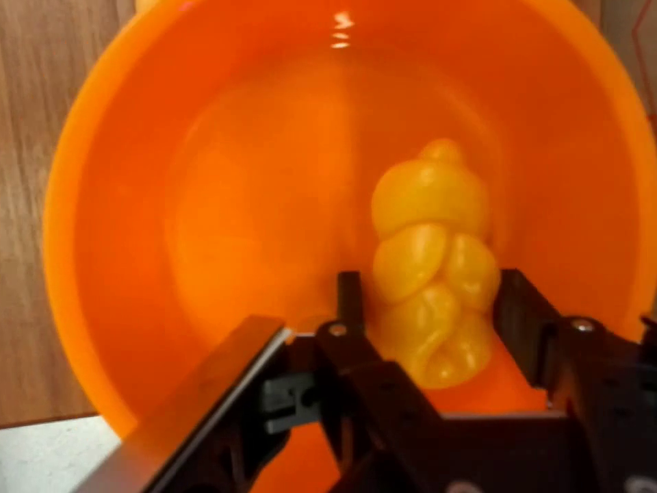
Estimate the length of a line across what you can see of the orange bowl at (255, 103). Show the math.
Actual size: about 16.9 cm
Opposite edges: (44, 236), (647, 122)
Size in the image = sqrt((647 - 44)^2 + (236 - 122)^2) = 614 px
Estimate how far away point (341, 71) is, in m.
0.16
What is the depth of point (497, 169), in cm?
17.3
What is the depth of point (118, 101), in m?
0.13
